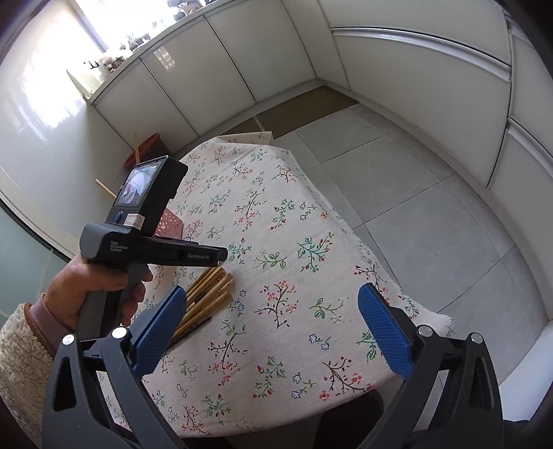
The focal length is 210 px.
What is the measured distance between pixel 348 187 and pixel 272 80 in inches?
33.51

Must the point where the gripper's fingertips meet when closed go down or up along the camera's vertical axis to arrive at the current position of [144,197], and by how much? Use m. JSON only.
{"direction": "up", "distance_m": 0.063}

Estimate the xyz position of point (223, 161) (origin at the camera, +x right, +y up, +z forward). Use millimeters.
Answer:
(-114, 155, 467)

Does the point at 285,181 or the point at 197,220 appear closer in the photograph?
the point at 285,181

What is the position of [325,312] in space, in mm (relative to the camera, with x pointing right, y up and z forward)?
(54, -88, 206)

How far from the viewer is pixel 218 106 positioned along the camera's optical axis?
105.3 centimetres

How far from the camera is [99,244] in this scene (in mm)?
116

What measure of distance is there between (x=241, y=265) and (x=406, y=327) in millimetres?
238

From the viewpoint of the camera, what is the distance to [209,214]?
0.377 m

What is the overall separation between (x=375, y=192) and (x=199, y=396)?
622 mm

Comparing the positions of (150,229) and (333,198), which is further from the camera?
(333,198)

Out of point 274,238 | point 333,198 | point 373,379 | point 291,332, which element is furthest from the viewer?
point 333,198

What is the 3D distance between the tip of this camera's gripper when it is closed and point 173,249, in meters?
0.099

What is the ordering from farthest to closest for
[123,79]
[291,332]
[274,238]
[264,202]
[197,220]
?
1. [123,79]
2. [197,220]
3. [264,202]
4. [274,238]
5. [291,332]

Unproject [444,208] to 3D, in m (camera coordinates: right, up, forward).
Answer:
(0.463, 0.054, 0.435)

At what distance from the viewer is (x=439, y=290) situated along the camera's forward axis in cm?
35.2

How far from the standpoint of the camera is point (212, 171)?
0.465 m

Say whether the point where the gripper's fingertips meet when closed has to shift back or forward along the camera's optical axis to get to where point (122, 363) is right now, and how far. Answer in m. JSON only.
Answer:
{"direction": "back", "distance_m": 0.083}

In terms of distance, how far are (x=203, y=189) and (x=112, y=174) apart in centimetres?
80.7

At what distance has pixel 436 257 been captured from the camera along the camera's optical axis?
0.391 metres

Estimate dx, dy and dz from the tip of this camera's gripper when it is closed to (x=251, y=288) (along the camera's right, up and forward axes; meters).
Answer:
(-0.028, -0.038, 0.130)

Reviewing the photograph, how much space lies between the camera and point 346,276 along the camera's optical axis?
0.217 m

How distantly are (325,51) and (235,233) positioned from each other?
0.968 m

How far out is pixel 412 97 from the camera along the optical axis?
43.8 centimetres

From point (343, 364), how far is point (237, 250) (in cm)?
20.7

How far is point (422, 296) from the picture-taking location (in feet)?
1.203
